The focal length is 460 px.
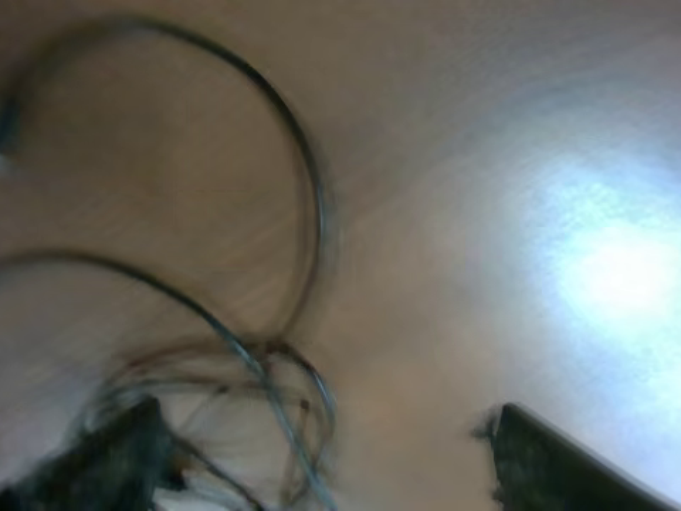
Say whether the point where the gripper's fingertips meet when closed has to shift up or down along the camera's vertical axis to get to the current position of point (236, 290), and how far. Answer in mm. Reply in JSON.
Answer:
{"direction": "up", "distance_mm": 20}

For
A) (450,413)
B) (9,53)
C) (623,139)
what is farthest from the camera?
(450,413)

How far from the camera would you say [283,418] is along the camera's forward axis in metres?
0.225

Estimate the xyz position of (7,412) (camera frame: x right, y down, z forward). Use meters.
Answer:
(-0.157, 0.074, 0.213)

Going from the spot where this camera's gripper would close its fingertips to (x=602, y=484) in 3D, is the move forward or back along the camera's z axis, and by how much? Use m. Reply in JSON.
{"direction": "back", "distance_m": 0.033}

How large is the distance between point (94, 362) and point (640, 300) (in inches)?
10.02

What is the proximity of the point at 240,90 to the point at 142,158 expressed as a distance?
4.6 centimetres

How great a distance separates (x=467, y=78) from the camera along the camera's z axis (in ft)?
0.572

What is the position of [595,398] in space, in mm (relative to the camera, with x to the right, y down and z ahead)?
(131, 73, 237)

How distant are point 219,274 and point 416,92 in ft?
0.356

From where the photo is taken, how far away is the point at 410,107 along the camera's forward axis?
0.579 feet

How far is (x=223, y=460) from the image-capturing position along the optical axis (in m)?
0.232

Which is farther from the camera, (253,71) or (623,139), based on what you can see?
(623,139)

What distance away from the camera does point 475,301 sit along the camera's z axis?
0.210m

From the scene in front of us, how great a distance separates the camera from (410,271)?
0.202 m

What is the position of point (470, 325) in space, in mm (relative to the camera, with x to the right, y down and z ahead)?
(60, 33, 214)

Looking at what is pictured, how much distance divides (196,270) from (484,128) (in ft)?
0.429

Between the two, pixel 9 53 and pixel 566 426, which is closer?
pixel 9 53

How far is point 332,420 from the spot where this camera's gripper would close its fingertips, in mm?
142

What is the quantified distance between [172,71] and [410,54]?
0.087 metres

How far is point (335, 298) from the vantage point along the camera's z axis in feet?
0.669

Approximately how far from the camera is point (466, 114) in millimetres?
179

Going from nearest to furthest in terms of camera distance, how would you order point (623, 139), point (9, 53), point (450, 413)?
point (9, 53) → point (623, 139) → point (450, 413)

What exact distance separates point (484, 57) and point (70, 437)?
252 millimetres

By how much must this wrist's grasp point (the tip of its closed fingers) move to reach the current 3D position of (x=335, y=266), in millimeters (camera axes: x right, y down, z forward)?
(-1, -30, 103)

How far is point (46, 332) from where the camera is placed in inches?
7.85
